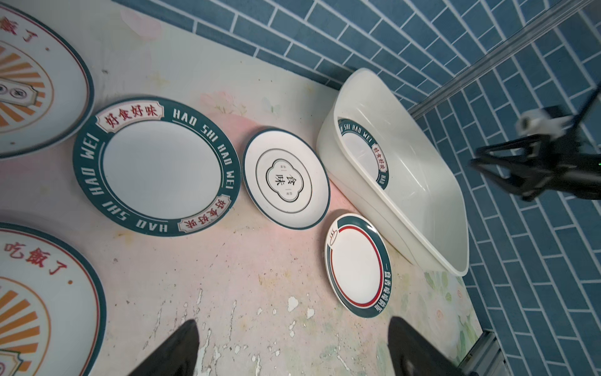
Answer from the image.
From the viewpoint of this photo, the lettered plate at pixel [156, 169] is 0.27 m away.
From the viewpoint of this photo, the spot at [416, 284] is 0.51 m away.
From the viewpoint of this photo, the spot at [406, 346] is 0.08 m away.
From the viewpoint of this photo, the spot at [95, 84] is 0.26 m away.
